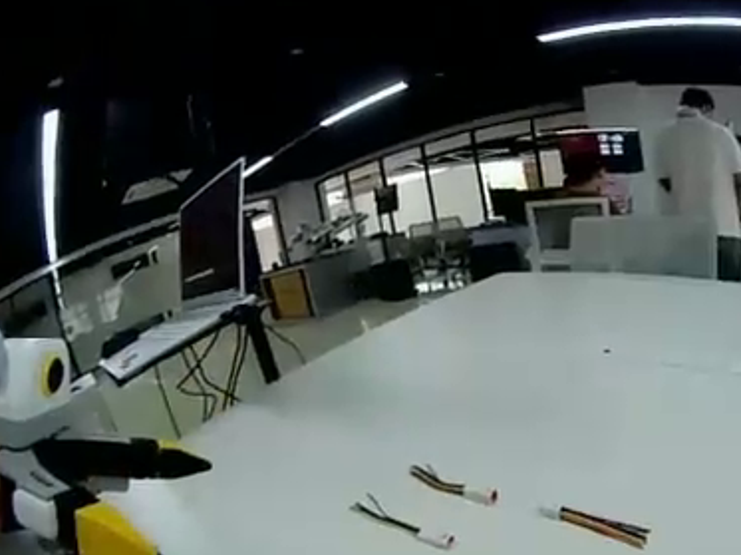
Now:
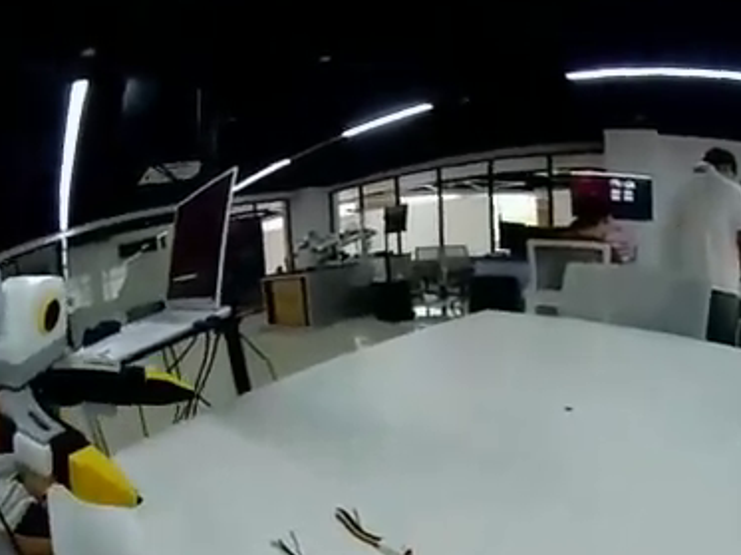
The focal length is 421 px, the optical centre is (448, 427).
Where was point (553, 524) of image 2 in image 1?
[621, 452]
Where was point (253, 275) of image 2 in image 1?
[254, 272]
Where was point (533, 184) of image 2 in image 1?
[517, 149]
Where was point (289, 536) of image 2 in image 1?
[367, 498]
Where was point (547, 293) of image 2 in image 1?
[553, 252]
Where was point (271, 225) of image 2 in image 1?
[260, 224]
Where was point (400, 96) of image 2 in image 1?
[374, 79]
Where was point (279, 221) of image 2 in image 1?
[268, 219]
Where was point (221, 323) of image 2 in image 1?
[247, 312]
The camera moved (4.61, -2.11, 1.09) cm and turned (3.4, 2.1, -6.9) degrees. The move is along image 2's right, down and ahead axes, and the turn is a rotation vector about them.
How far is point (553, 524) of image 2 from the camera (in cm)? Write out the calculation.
In image 1: (621, 452)
Lens distortion: too large to triangulate
Depth by eye ~ 33.5 cm
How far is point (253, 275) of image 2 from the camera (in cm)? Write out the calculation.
In image 1: (254, 272)
Lens distortion: too large to triangulate
Depth by eye ~ 501.2 cm
